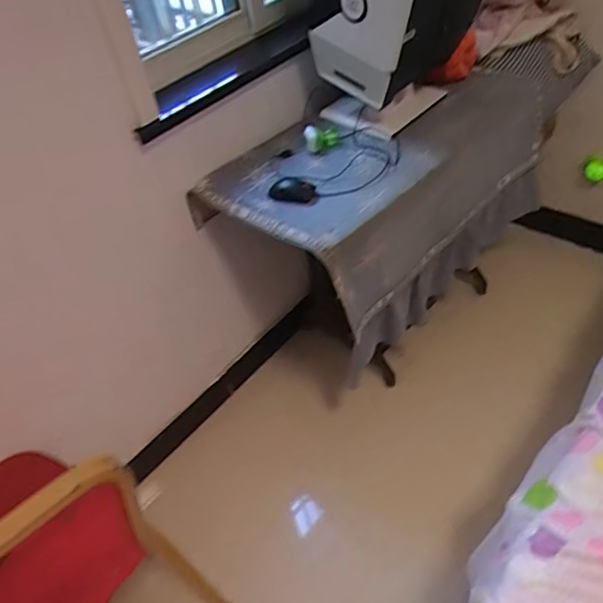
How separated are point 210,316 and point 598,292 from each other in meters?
1.354

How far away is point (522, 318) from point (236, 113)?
1.297 metres

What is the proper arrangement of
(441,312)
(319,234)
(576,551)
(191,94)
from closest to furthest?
1. (576,551)
2. (319,234)
3. (191,94)
4. (441,312)

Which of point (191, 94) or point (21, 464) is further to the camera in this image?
point (191, 94)

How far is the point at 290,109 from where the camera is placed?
1409 mm

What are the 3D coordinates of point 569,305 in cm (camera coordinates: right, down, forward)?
(95.7, 1.4, 196.3)

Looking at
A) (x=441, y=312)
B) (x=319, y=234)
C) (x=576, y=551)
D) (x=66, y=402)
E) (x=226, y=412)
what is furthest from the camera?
(x=441, y=312)

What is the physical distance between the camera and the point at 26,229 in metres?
1.041

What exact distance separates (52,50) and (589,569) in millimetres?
1079

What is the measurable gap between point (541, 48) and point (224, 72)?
2.996 feet

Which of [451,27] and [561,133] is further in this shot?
[561,133]

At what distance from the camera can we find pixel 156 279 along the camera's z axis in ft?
4.755

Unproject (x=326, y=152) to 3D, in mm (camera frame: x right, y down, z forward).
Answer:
(61, -370, 1355)

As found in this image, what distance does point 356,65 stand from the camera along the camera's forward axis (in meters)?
1.286

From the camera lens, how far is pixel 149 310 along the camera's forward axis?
1502 millimetres

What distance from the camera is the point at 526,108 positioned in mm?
1481

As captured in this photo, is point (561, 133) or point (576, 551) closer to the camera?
point (576, 551)

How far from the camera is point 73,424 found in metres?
1.548

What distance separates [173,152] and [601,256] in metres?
1.504

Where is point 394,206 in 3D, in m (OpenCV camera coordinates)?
(0.202, -0.207, 1.193)

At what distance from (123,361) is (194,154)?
2.050 feet

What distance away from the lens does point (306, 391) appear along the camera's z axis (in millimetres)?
1828

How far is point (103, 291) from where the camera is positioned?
4.513 feet
